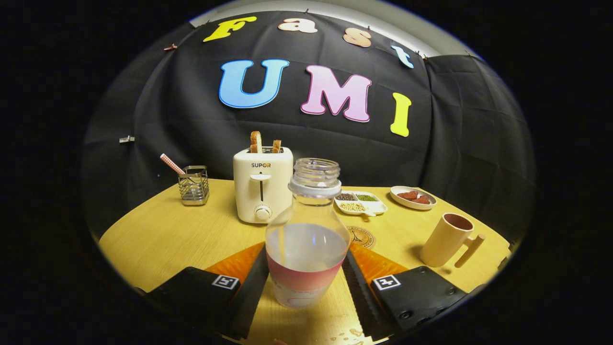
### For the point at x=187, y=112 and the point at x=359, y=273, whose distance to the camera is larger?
point at x=187, y=112

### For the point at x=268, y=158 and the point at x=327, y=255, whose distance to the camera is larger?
point at x=268, y=158

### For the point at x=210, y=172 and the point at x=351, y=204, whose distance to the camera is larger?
point at x=210, y=172

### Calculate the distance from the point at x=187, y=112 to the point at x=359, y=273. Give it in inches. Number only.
30.4

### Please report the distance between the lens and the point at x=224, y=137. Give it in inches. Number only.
21.4

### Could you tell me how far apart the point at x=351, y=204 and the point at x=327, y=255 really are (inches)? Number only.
14.4

